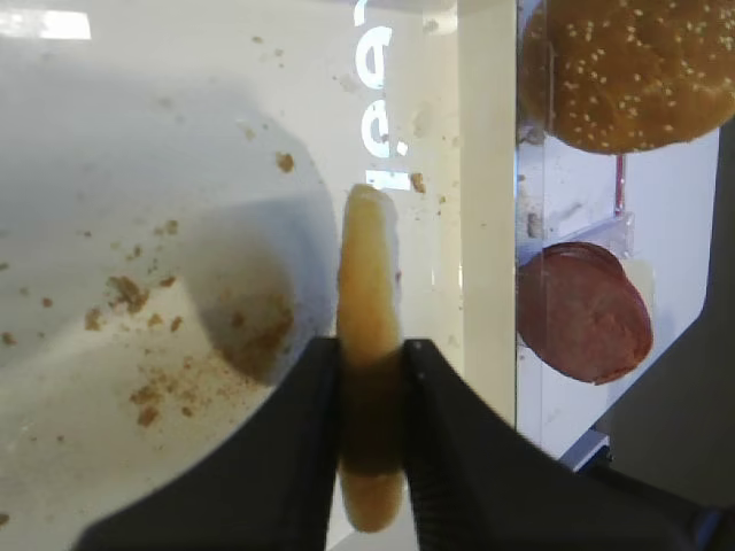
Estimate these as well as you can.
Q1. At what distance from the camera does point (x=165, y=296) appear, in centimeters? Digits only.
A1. 16.4

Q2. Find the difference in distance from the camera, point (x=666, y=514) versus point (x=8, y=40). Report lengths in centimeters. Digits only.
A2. 30.6

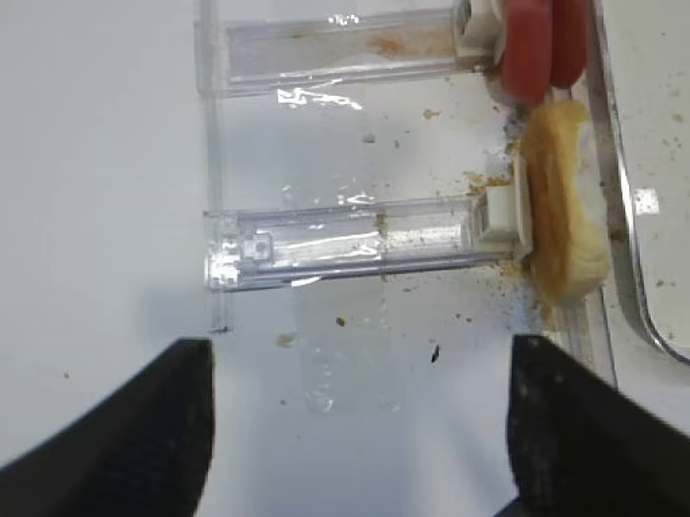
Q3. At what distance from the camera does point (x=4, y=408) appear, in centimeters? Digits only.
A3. 32.3

